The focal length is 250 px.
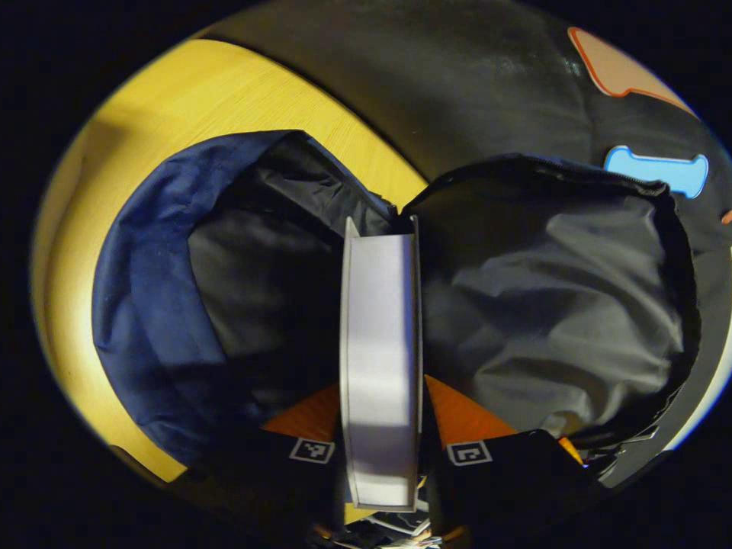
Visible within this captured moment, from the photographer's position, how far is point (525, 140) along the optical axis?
0.234 metres

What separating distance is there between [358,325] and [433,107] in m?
0.312

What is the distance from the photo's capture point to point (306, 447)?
0.061 m

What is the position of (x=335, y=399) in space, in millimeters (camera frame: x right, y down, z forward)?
(-17, 71, 107)

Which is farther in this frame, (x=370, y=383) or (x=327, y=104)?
(x=327, y=104)

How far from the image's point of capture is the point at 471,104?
0.210 m

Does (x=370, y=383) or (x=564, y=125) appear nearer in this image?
(x=370, y=383)

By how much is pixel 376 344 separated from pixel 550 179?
140mm

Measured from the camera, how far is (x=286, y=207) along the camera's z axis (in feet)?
0.510

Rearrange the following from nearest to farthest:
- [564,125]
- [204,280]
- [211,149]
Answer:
[211,149]
[204,280]
[564,125]

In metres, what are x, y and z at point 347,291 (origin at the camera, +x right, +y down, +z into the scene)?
(-0.009, 0.009, 0.113)

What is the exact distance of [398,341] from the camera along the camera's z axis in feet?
0.335

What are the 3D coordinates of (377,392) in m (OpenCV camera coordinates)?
(0.004, 0.058, 0.095)

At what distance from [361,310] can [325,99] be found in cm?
32.5

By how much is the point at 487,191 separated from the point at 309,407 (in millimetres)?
173

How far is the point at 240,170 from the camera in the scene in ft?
0.368

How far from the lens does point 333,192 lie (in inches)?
6.73

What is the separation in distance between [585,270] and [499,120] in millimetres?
267

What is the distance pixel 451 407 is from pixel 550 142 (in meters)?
0.370

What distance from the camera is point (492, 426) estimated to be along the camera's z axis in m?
0.070

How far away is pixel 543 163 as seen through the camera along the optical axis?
9.7 cm

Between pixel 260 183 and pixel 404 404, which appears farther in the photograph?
pixel 260 183

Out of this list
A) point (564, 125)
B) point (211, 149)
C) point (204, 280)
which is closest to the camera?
point (211, 149)
